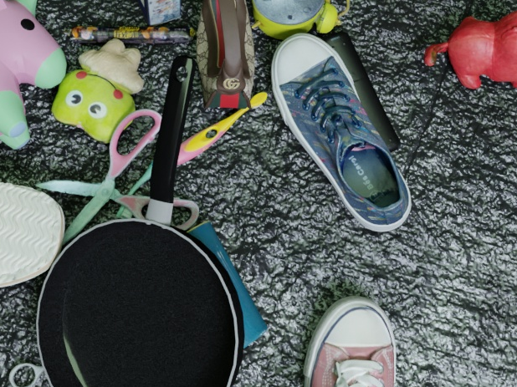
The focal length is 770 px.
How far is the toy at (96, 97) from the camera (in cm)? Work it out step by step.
Edges: (120, 40), (75, 127)
True span across the view ≈ 10.7 cm
Span in pixels = sqrt((120 - 75)^2 + (127 - 40)^2) = 98 px
Distance = focal length * true span / span in pixels = 770 * 10.7 / 98 = 84.1 cm
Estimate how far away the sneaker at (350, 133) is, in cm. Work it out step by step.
Edges: (288, 37), (386, 231)
True span across the view ≈ 22.7 cm
Span in pixels = sqrt((386 - 288)^2 + (231 - 37)^2) = 217 px
Distance = focal length * true span / span in pixels = 770 * 22.7 / 217 = 80.5 cm
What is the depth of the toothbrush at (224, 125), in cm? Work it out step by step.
Edges: (178, 156), (267, 98)
True span across the view ≈ 11.7 cm
Span in pixels = sqrt((267 - 178)^2 + (156 - 98)^2) = 106 px
Distance = focal length * true span / span in pixels = 770 * 11.7 / 106 = 85.0 cm
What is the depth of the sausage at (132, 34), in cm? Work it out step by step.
Edges: (69, 34), (193, 34)
True span across the view ≈ 14.1 cm
Span in pixels = 193 - 69 = 124 px
Distance = focal length * true span / span in pixels = 770 * 14.1 / 124 = 87.6 cm
